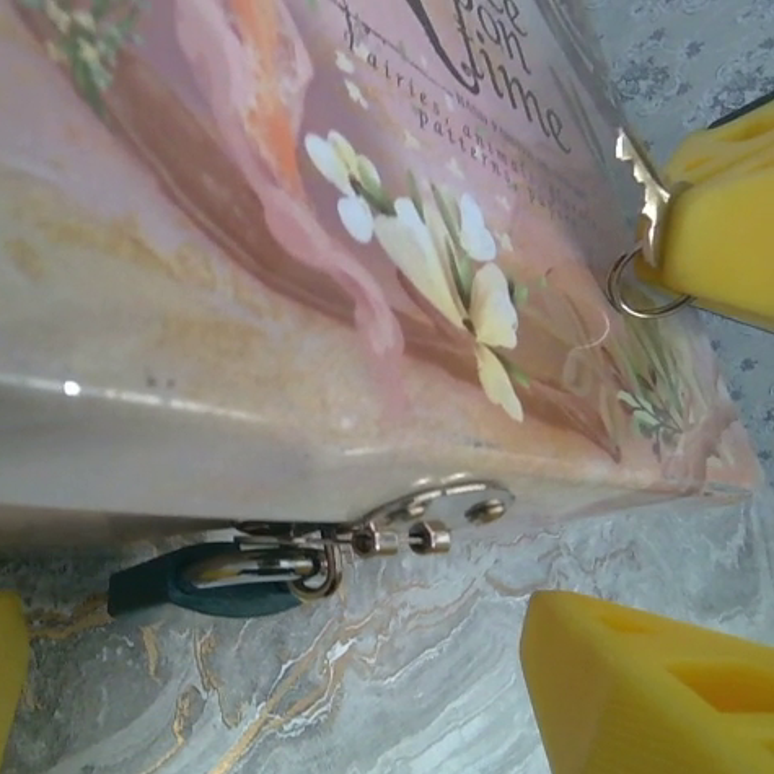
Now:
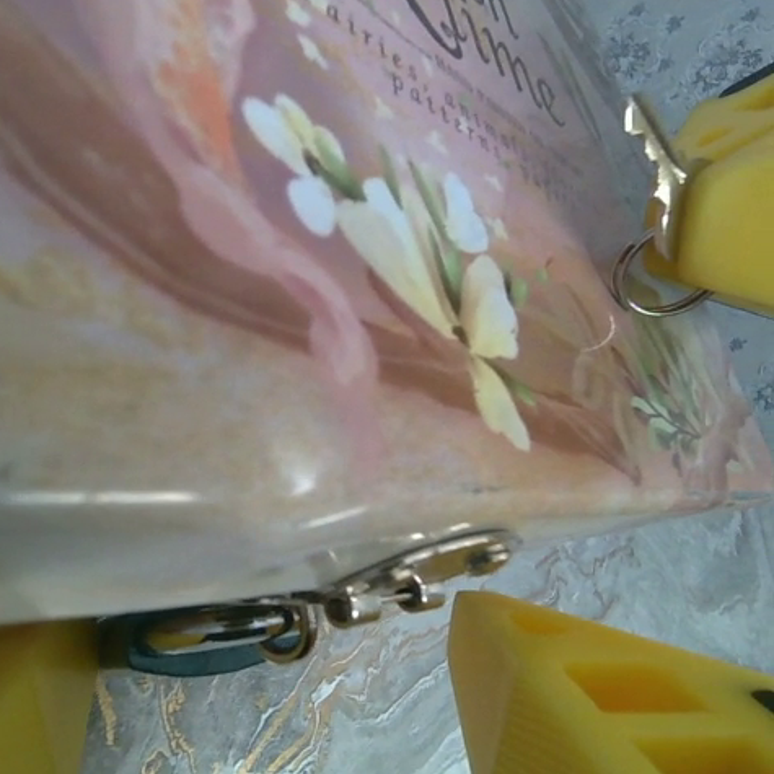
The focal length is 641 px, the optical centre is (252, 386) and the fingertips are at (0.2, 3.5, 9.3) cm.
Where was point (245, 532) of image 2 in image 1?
[309, 449]
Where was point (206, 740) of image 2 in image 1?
[233, 681]
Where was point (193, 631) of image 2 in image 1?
[230, 567]
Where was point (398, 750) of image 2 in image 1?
[403, 711]
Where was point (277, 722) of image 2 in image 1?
[296, 673]
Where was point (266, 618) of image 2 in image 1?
[296, 560]
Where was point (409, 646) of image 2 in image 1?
[416, 619]
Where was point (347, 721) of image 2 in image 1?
[358, 679]
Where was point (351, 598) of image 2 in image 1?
[374, 534]
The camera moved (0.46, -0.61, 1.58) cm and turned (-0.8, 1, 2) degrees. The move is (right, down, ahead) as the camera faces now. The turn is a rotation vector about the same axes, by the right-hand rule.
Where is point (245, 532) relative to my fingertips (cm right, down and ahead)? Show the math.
In image 1: (309, 449)
Lens distortion: small
With the camera's turn undone = (309, 449) rotated by (0.8, -1, -2) degrees = (300, 438)
Shift in y = 438 - 532 = -94 px
Pixels from centre = 438 - 386 = 52 px
Depth = (focal length * move down - pixels from centre * move ahead) / shift = (641 * (-0.61) - 52 * 1.58) / (-94) = (-391.01 - 82.16) / (-94) = -473.17 / (-94) = 5.0 cm
Right of the camera = (x - centre x) * depth / focal length = (245 - 252) * 5.0 / 641 = -0.1 cm
Down from the camera = (y - centre y) * depth / focal length = (532 - 386) * 5.0 / 641 = 1.1 cm
From the fingertips = (right, down, depth) - fingertips = (-0.1, 1.1, 5.0) - (0.2, 3.5, 9.3) = (-0.3, -2.4, -4.3) cm
Between the fingers? no
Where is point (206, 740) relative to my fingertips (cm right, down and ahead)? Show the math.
In image 1: (233, 681)
Lens distortion: small
With the camera's turn undone = (233, 681) rotated by (0.8, -1, -2) degrees = (232, 671)
Shift in y = 671 - 740 = -69 px
Pixels from centre = 671 - 386 = 285 px
Depth = (focal length * move down - pixels from centre * move ahead) / shift = (641 * (-0.61) - 285 * 1.58) / (-69) = (-391.01 - 450.3) / (-69) = -841.31 / (-69) = 12.2 cm
Right of the camera = (x - centre x) * depth / focal length = (206 - 252) * 12.2 / 641 = -0.9 cm
Down from the camera = (y - centre y) * depth / focal length = (740 - 386) * 12.2 / 641 = 6.7 cm
From the fingertips = (right, down, depth) - fingertips = (-0.9, 6.7, 12.2) - (0.2, 3.5, 9.3) = (-1.1, 3.2, 2.9) cm
Between the fingers? no
